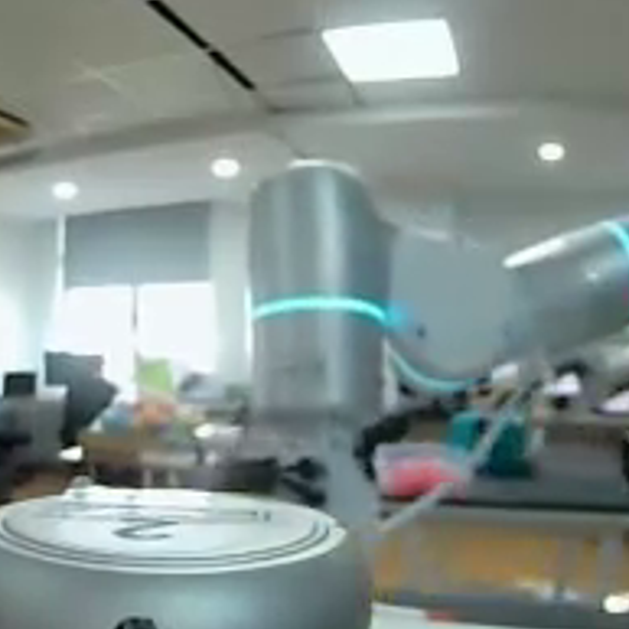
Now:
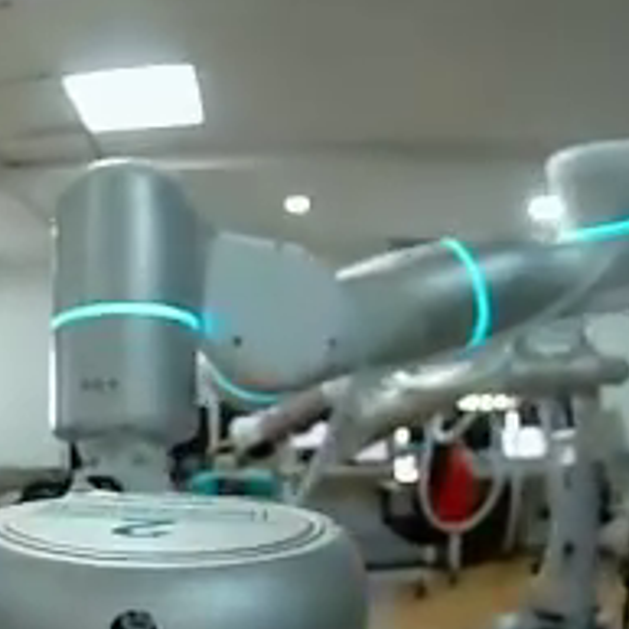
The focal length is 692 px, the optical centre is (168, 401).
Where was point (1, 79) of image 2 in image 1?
[263, 35]
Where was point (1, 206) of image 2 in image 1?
[267, 149]
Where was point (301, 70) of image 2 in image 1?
[547, 24]
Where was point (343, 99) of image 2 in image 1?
[589, 52]
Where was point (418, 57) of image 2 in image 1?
out of view
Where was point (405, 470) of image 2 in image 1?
out of view
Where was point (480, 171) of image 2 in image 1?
out of view
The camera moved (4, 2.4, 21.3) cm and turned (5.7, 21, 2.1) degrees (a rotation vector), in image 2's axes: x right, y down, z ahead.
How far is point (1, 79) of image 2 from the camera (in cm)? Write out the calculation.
Same point in image 1: (263, 35)
Lens distortion: too large to triangulate
Depth by eye ~ 283.5 cm
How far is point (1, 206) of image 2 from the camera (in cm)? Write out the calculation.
Same point in image 1: (267, 149)
Lens distortion: too large to triangulate
Depth by eye ~ 423.5 cm
